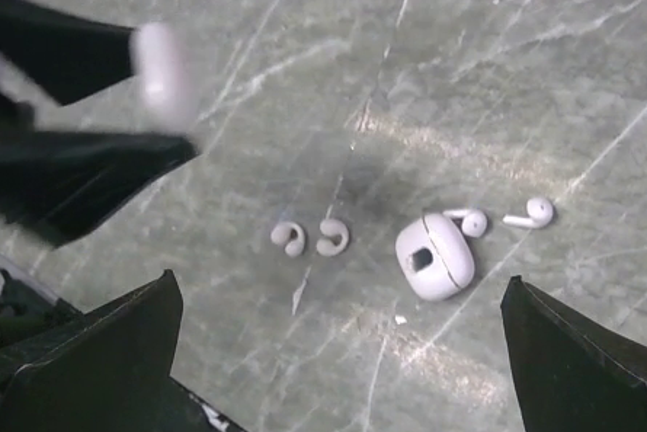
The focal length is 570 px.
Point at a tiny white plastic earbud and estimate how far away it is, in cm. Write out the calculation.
Pixel: (541, 210)
Endpoints: (519, 226), (551, 203)
Apparent size = √((551 - 519)² + (226 - 203)²) = 39 px
Actual size ≈ 2.4 cm
Distance from the camera = focal length · actual size / apparent size = 570 · 2.4 / 39 = 35.1 cm
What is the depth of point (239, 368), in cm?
45.9
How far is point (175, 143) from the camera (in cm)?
28.0
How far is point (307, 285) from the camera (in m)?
0.436
